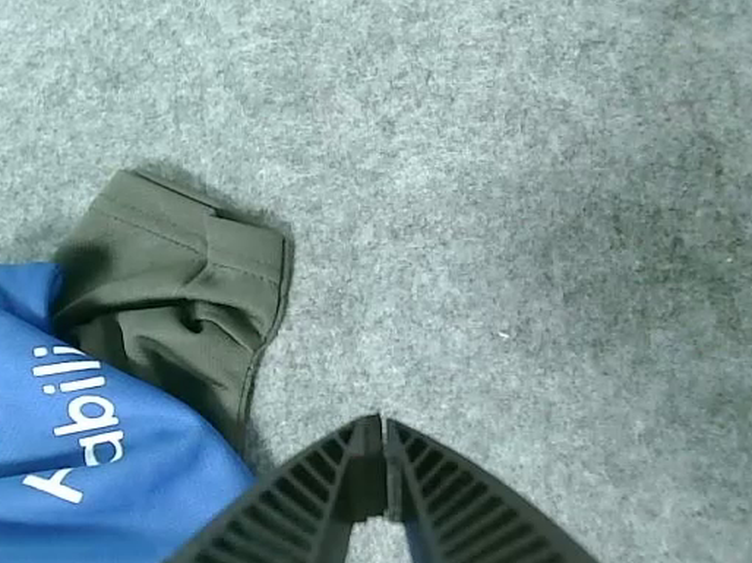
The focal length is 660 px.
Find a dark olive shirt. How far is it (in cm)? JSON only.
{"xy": [182, 284], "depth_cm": 22.4}
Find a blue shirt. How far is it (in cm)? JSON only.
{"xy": [73, 514], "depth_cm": 20.2}
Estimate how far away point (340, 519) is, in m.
0.106
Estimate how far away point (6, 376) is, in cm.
20.4
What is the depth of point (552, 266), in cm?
21.8
